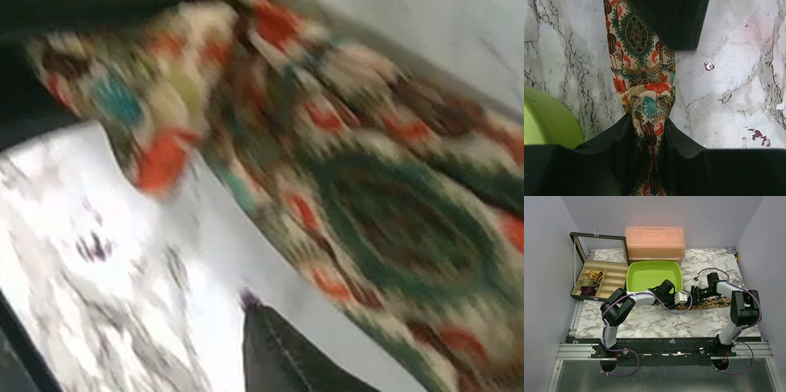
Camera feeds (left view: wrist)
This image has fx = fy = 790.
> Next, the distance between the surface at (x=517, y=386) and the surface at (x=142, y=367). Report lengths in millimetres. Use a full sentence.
From the surface at (x=517, y=386) to the surface at (x=142, y=367) it is 155 millimetres.
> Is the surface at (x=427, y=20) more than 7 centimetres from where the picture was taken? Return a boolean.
True
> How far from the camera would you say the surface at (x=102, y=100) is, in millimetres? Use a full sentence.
The surface at (x=102, y=100) has a depth from the camera of 174 millimetres.
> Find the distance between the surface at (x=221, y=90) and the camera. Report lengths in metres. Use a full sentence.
From the viewpoint of this photo, the surface at (x=221, y=90) is 0.177 metres away.
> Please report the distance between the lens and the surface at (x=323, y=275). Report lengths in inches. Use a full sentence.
The surface at (x=323, y=275) lies at roughly 6.9 inches from the camera.
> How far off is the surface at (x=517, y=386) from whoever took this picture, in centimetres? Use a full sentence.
The surface at (x=517, y=386) appears at a camera distance of 14.5 centimetres.
